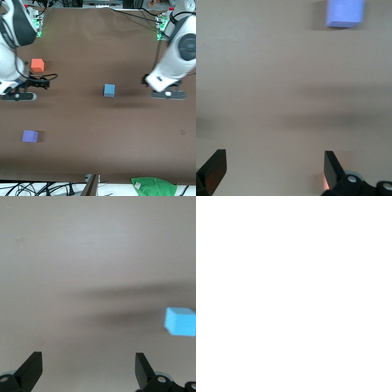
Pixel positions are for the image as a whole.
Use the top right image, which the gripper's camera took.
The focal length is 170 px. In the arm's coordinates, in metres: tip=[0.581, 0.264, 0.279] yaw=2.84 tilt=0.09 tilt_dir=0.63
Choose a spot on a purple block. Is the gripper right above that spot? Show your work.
Purple block: pixel (346, 8)
Spot straight below the gripper: (288, 96)
Offset right in the picture ≈ 0.121 m
Offset up in the picture ≈ 0.194 m
Picture right, in the arm's axes = (cos(yaw), sin(yaw)) = (cos(2.84), sin(2.84)) = (-0.955, 0.297)
Picture up, in the arm's axes = (-sin(yaw), cos(yaw)) = (-0.297, -0.955)
Move = offset right × picture right + offset up × picture up = 0.121 × (-0.955, 0.297) + 0.194 × (-0.297, -0.955) = (-0.173, -0.149) m
Target = tip + move = (0.581, 0.264) + (-0.173, -0.149) = (0.408, 0.115) m
Length of the move = √((-0.173)² + (-0.149)²) = 0.228 m
Lined up (within 0.02 m)? 0.228 ≥ 0.02, so no
